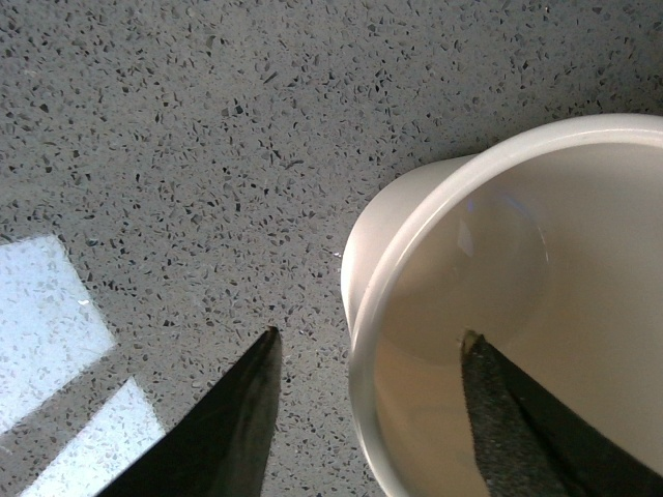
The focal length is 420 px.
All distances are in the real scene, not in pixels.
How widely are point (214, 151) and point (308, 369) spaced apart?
0.301 feet

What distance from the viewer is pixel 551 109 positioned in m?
0.156

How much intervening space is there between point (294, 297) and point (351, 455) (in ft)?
0.241

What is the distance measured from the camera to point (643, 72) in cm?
15.6

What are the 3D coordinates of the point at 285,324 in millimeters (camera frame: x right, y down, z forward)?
(-18, 27, 163)

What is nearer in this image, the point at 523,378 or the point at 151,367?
the point at 523,378

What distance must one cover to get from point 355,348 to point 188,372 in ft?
0.369

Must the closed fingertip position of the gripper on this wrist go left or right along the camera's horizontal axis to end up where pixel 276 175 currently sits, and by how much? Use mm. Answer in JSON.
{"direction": "left", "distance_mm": 29}

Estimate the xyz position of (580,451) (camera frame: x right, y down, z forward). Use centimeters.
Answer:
(3.9, 3.1, 6.4)

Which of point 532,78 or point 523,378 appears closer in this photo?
point 523,378

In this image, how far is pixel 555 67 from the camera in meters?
0.154

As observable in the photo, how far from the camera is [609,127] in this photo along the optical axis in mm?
70

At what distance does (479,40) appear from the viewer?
0.492ft

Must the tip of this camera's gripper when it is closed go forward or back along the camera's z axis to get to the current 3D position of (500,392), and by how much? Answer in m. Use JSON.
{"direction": "back", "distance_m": 0.025}

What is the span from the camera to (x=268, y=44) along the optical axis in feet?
0.477

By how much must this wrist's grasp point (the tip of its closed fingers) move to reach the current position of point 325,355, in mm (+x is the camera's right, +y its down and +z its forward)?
(-11, 19, 65)

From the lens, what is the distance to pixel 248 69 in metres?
0.146

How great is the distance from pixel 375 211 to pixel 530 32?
0.293ft

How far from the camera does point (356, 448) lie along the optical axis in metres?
0.175

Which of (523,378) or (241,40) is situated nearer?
(523,378)

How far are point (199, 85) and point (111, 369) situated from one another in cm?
11.4

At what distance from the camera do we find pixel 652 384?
4.67 inches

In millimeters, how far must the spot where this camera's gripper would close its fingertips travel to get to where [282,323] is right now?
68

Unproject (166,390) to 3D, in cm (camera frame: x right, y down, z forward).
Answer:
(-6.6, 5.4, 16.5)
